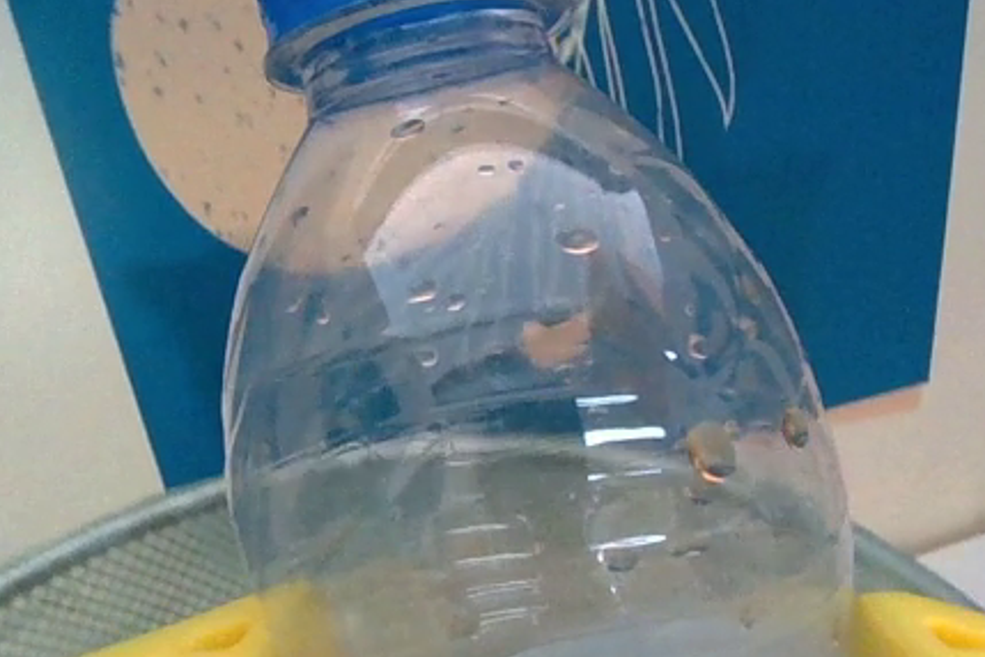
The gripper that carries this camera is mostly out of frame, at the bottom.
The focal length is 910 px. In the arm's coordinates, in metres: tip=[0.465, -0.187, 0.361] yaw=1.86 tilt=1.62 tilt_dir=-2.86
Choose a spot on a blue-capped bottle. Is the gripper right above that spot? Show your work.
Blue-capped bottle: at (536, 488)
Going straight down, the gripper lands at: (595, 638)
Offset right in the picture: about -0.003 m
Offset up in the picture: about -0.012 m, ignoring height (the point only appears above the landing spot because of the viewpoint)
Picture right, in the arm's axes = (cos(yaw), sin(yaw)) = (cos(1.86), sin(1.86)) = (-0.285, 0.958)
Picture up, in the arm's axes = (-sin(yaw), cos(yaw)) = (-0.958, -0.285)
Move = offset right * picture right + offset up * picture up = -0.003 * (-0.285, 0.958) + (-0.012) * (-0.958, -0.285) = (0.012, 0.001) m
New position = tip + move = (0.465, -0.187) + (0.012, 0.001) = (0.477, -0.186) m
Length of the move = sqrt(0.012^2 + 0.001^2) = 0.012 m
Lined up (within 0.02 m)? 0.012 < 0.02, so yes
